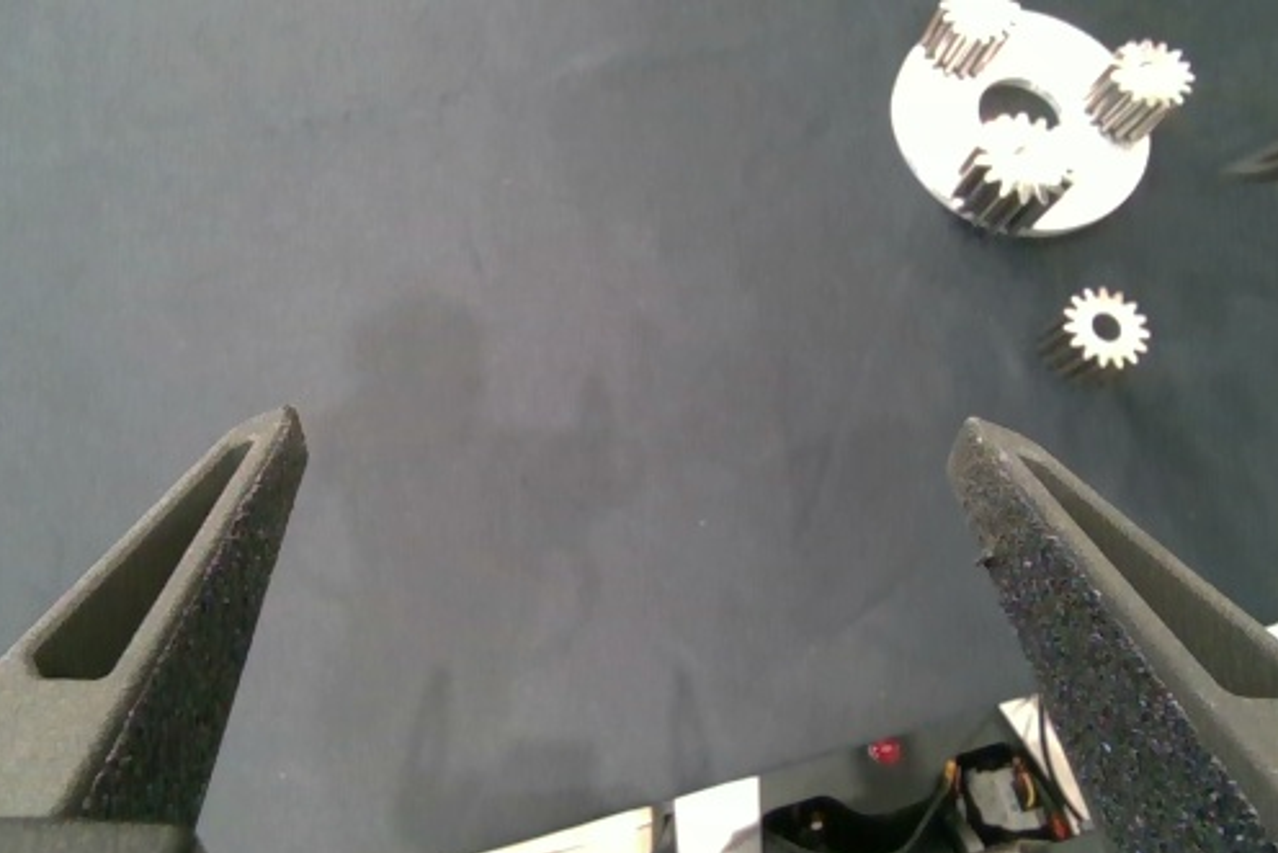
> Find the distance between the small gear located at [1145, 81] and the smaller gear located at [1093, 346].
a) 22 centimeters
b) 15 centimeters
b)
> open gripper how much for the smaller gear located at [1093, 346]?
a) 2 centimeters
b) 4 centimeters
b)
